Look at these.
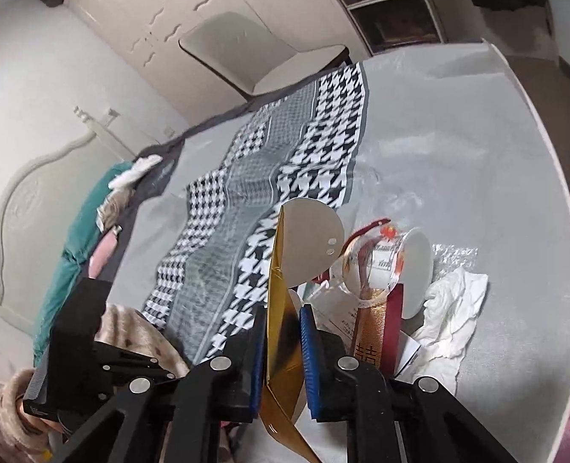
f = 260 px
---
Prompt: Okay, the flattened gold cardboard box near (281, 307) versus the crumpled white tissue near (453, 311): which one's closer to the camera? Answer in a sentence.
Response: The flattened gold cardboard box sits closer.

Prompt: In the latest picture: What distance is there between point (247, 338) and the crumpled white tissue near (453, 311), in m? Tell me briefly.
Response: Around 0.149 m.

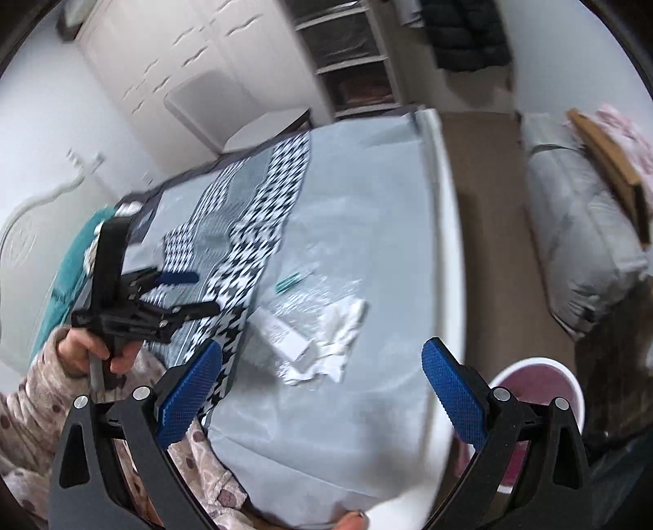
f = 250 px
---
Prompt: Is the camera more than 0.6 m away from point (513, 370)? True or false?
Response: false

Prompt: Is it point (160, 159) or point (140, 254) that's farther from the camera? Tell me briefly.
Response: Looks like point (160, 159).

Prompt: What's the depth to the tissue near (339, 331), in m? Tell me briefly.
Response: Looks like 0.269 m.

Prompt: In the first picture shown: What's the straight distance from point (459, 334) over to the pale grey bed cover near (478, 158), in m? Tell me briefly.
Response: About 0.193 m apart.

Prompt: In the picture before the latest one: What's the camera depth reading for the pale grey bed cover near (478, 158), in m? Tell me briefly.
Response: Approximately 0.221 m.

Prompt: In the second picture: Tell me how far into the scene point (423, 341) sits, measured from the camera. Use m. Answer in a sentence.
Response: I'd say 0.214 m.

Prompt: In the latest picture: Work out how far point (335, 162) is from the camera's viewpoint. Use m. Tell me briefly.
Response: Depth: 0.504 m.

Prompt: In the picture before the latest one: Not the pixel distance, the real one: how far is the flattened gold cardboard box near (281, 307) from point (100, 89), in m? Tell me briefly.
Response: approx 2.184 m

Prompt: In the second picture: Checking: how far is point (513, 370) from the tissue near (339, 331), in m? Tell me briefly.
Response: Best guess: 0.353 m.

